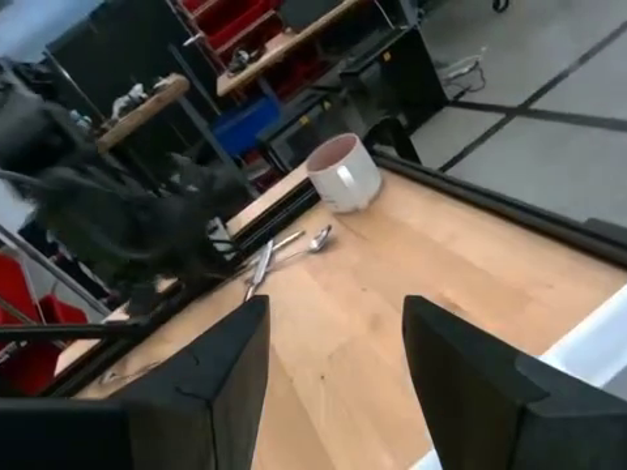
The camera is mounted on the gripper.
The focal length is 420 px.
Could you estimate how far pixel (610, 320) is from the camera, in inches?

The camera is 11.9in from pixel (610, 320).

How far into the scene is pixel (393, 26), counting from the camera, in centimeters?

I'd estimate 276.0cm.

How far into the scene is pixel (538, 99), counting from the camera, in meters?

About 2.186m from the camera.

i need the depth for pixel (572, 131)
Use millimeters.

I'd say 1875mm.

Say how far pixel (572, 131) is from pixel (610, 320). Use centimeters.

It comes to 189.5cm.

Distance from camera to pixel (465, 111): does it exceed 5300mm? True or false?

false

